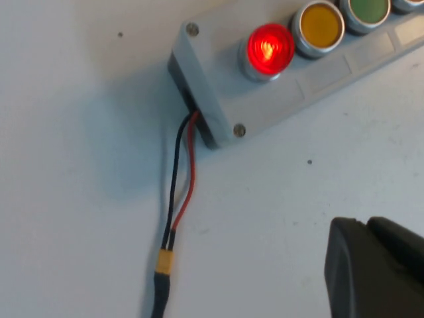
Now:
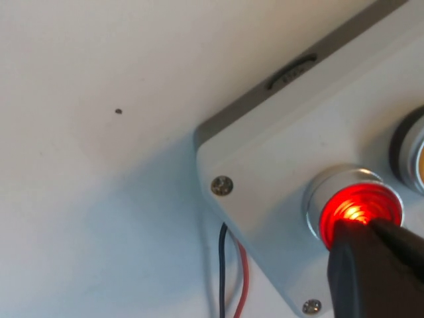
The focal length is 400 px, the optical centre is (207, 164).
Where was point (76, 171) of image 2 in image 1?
[80, 73]
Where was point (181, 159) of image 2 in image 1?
[157, 79]
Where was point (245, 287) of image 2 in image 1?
[190, 191]
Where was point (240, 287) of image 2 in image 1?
[186, 191]
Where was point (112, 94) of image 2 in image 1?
[119, 24]
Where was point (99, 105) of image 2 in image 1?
[108, 29]
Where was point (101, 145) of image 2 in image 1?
[102, 57]
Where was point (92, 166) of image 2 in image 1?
[93, 71]
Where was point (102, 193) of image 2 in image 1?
[95, 93]
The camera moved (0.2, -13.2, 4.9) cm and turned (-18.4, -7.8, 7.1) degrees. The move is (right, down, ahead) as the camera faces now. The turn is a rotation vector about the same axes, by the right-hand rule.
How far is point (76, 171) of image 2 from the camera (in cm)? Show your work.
In image 1: (80, 73)
Lens distortion: small
Without the rotation = (80, 73) rotated by (18.4, 7.8, -7.1) degrees = (106, -56)
Parallax in y = -56 − 171 = -227 px
Pixels from centre = -56 − 164 = -220 px
Depth = (focal length × move down − pixels from centre × move ahead) ÷ parallax = (400 × (-13.2) − (-220) × 4.9) ÷ (-227) = (-5280 − (-1078)) ÷ (-227) = -4202 ÷ (-227) = 18.5 cm
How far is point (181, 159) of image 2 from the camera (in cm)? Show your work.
In image 1: (157, 79)
Lens distortion: small
Without the rotation = (157, 79) rotated by (18.4, 7.8, -7.1) degrees = (189, -64)
Parallax in y = -64 − 159 = -223 px
Pixels from centre = -64 − 164 = -228 px
Depth = (focal length × move down − pixels from centre × move ahead) ÷ parallax = (400 × (-13.2) − (-228) × 4.9) ÷ (-223) = (-5280 − (-1117.2)) ÷ (-223) = -4162.8 ÷ (-223) = 18.7 cm
